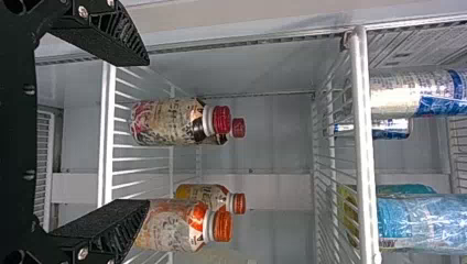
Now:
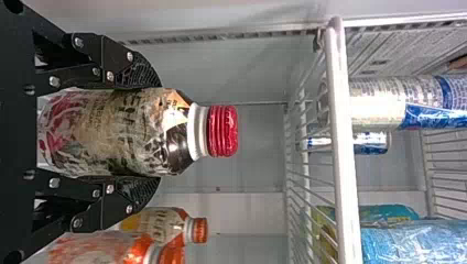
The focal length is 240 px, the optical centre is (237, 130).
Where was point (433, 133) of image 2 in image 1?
[458, 119]
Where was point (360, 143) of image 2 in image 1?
[383, 129]
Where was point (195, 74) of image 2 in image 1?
[234, 70]
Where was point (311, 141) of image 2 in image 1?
[337, 127]
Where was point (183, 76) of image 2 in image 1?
[224, 72]
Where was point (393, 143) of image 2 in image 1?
[416, 128]
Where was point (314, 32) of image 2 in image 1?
[341, 35]
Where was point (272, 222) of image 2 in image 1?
[300, 200]
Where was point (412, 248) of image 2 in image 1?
[422, 214]
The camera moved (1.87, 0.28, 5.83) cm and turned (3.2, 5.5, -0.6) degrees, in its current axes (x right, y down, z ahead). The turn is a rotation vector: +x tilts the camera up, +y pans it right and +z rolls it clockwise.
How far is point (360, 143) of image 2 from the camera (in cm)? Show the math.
Match in image 1: (383, 129)
Lens distortion: small
Without the rotation = (383, 129) rotated by (-3.2, -5.5, 0.6) degrees = (353, 143)
Shift in x = 353 − 360 = -7 px, too small to triangulate
Estimated depth ≈ 35.5 cm
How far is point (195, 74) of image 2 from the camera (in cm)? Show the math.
Match in image 1: (234, 70)
Lens distortion: small
Without the rotation = (234, 70) rotated by (-3.2, -5.5, 0.6) degrees = (212, 84)
Shift in x = 212 − 195 = 17 px
Pixels from centre = 212 − 237 = -25 px
Depth = (focal length × move right − pixels from centre × move ahead) / shift = (240 × 1.87 − (-25) × 5.83) / 17 = (448.8 − (-145.75)) / 17 = 594.55 / 17 = 35.0 cm
